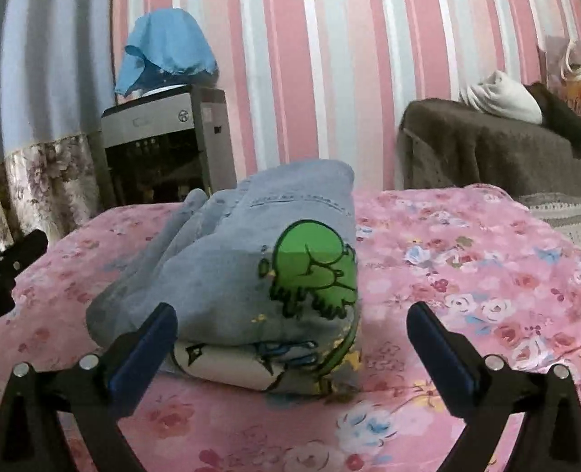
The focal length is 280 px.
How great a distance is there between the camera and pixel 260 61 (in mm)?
860

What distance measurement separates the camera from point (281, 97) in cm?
91.4

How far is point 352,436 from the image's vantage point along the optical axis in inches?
5.43

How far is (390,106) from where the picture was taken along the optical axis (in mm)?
881

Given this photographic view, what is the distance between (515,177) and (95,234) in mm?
923

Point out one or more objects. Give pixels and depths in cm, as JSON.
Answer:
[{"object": "bedspread", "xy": [495, 286], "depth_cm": 23.3}, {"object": "brown covered seat", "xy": [508, 158], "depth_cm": 45.7}, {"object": "striped wall", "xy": [326, 58], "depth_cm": 83.1}]

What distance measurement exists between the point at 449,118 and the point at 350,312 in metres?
0.617

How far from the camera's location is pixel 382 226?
1.346 feet

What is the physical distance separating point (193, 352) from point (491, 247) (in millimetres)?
360

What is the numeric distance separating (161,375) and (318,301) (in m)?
0.144

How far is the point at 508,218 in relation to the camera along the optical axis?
1.207ft

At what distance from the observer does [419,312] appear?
0.315 ft

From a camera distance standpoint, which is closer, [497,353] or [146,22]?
[497,353]

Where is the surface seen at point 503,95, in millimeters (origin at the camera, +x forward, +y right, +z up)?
(533, 592, 376)

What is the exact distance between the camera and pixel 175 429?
14.7cm

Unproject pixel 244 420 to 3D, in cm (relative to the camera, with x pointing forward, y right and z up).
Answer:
(15.7, -3.1, -12.4)

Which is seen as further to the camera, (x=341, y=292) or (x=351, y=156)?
(x=351, y=156)

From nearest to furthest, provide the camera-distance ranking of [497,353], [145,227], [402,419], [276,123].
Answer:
[402,419], [497,353], [145,227], [276,123]
